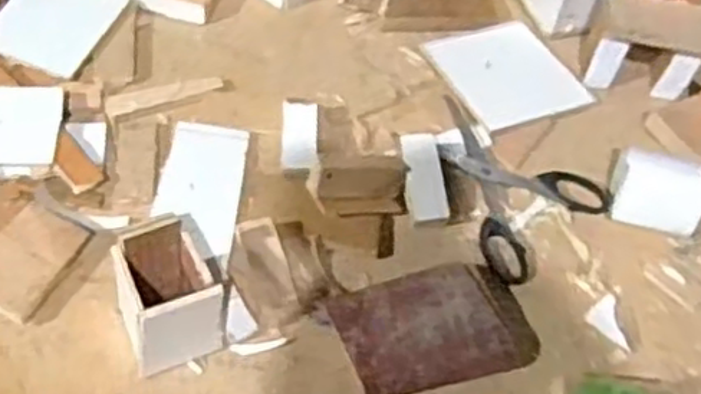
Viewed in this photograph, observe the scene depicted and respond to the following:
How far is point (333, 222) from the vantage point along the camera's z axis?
0.612 m

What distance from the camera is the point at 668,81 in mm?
736

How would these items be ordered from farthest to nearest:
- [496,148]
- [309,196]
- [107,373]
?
[496,148]
[309,196]
[107,373]

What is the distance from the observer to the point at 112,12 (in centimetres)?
69.9

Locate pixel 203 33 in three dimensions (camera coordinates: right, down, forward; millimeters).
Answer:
(-124, -137, 721)

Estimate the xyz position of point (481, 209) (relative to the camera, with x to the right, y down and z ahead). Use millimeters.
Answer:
(90, 7, 651)

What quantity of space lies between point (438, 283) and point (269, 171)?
151mm

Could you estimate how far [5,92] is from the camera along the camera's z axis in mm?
631

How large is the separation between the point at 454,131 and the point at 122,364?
0.987 feet

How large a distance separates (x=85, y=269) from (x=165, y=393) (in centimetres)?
10.2

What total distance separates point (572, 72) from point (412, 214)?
0.684 feet

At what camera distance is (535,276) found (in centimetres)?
62.4

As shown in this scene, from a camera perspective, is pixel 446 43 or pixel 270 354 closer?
pixel 270 354

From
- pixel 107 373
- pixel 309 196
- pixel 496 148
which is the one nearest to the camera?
pixel 107 373

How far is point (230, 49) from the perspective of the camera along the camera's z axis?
2.330ft

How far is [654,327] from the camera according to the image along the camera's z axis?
61.2cm

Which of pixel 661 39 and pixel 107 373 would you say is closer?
pixel 107 373

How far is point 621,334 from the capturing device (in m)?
0.603

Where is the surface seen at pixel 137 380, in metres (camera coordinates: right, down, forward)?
(-0.131, 0.112, 0.534)

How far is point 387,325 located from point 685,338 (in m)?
0.195

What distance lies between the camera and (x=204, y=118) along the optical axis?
666mm

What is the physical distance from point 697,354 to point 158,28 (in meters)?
0.455
